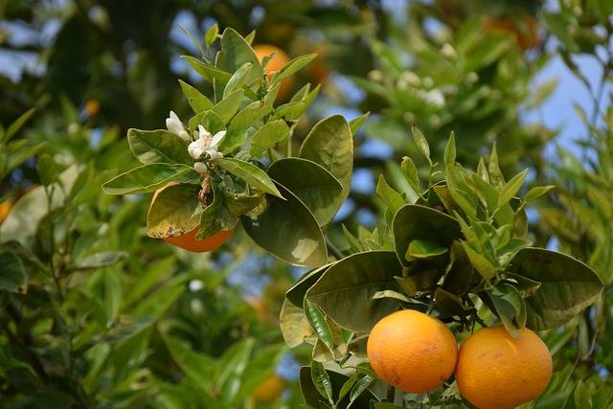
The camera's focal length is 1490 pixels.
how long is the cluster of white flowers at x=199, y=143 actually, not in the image Somewhere around 0.06 meters.
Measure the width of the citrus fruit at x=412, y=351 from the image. Probably around 0.07 meters.
